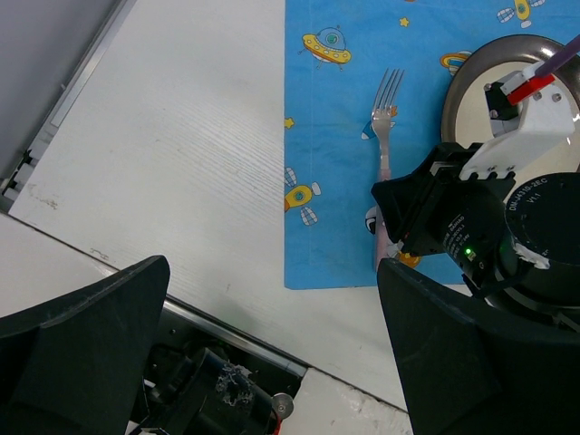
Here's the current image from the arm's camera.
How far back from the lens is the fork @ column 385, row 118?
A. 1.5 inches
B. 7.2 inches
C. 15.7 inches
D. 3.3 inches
C.
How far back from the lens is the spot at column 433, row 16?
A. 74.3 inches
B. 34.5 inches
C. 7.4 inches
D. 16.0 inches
D.
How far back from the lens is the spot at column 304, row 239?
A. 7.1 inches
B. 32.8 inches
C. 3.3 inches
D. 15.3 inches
D.
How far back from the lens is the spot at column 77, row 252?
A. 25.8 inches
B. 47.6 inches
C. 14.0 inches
C.
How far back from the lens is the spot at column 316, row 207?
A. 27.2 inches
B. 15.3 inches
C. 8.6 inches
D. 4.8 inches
B.
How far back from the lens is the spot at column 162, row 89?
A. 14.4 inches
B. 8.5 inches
A.
